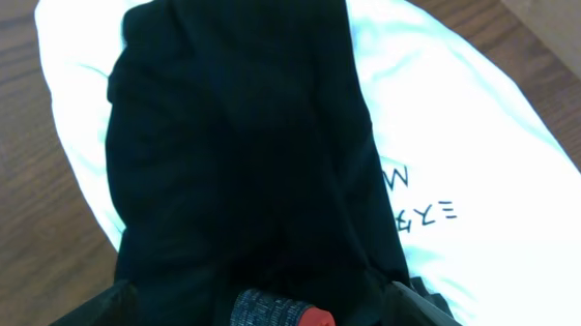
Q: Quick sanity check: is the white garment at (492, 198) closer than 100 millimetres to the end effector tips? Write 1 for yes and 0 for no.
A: 0
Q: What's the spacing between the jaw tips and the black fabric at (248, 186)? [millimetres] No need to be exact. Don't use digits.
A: one hundred seven millimetres
